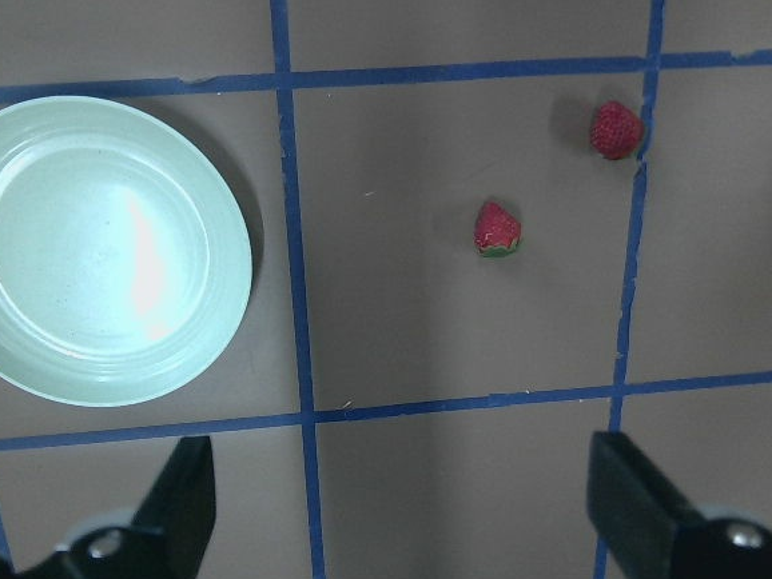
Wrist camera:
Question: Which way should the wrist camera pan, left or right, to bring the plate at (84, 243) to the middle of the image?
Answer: Left.

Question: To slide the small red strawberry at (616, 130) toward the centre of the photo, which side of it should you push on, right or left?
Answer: Right.

